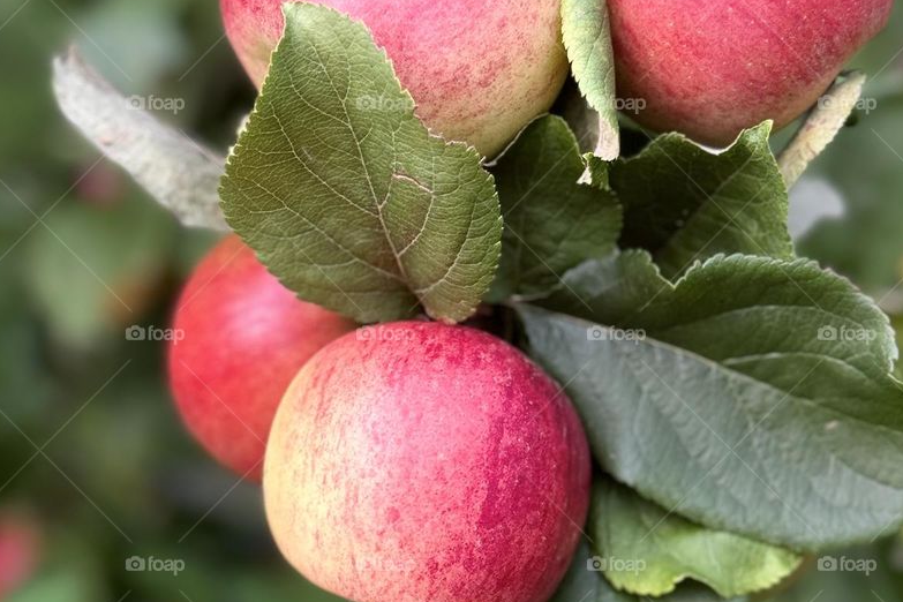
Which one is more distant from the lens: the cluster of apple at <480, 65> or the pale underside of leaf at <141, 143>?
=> the pale underside of leaf
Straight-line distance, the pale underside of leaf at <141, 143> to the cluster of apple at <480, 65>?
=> about 105 millimetres
